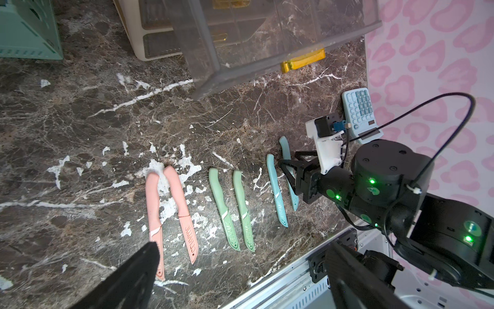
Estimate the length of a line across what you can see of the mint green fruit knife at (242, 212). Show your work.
Physical span ~ 16.7 cm
Edges: (235, 170), (250, 250)
Span in the image = sqrt((250 - 235)**2 + (250 - 170)**2) = 81 px
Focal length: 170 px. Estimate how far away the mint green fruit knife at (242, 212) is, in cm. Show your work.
Distance from the camera = focal length * physical span / span in the image = 170 * 16.7 / 81 = 35.0 cm
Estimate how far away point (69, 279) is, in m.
0.239
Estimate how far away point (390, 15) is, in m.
0.540
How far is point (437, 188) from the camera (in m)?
0.528
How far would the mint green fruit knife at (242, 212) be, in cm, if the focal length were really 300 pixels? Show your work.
Distance from the camera = focal length * physical span / span in the image = 300 * 16.7 / 81 = 61.9 cm
